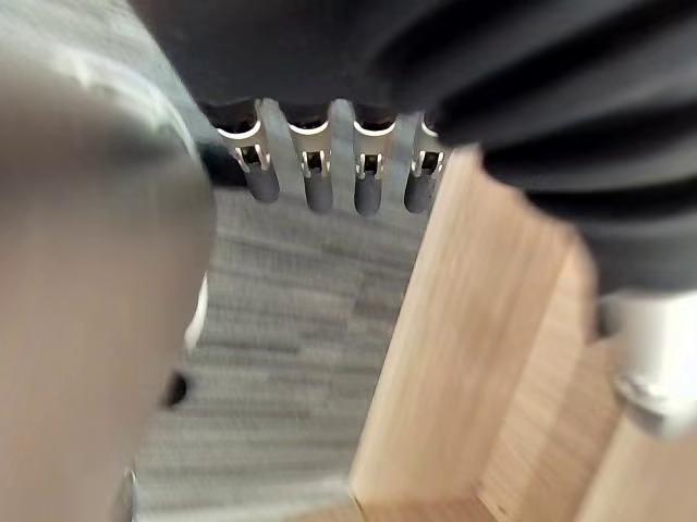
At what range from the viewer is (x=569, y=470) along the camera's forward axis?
2.302 feet

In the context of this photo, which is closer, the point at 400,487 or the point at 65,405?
the point at 65,405

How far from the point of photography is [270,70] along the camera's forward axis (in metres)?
0.056

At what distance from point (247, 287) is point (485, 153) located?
1.971 ft

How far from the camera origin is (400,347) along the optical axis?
2.399ft

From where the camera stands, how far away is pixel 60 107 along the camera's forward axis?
0.151m

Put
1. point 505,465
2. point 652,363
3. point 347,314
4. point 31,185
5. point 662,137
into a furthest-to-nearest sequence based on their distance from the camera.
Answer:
point 505,465, point 347,314, point 652,363, point 31,185, point 662,137

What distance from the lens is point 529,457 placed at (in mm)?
784

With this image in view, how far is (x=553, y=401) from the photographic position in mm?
753

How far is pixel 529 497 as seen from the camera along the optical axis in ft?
2.515

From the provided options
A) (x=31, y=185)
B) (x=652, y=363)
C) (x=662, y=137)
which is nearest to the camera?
(x=662, y=137)

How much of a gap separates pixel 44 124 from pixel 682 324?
28.7cm

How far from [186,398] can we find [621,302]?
69.2 cm

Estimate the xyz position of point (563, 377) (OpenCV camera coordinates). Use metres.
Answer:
(0.462, 0.243, 0.743)

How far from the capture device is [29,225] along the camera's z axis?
0.124 meters

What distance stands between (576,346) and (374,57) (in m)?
0.851

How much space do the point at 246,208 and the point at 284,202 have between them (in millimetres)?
68

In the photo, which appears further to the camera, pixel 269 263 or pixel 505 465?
pixel 505 465

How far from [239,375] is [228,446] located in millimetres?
161

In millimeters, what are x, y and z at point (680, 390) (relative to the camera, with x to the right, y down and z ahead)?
(170, 64, 173)

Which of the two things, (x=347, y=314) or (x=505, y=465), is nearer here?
(x=347, y=314)

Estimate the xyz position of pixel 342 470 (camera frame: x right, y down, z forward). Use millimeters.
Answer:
(-38, 491, 808)

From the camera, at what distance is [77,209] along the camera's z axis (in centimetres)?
14.4
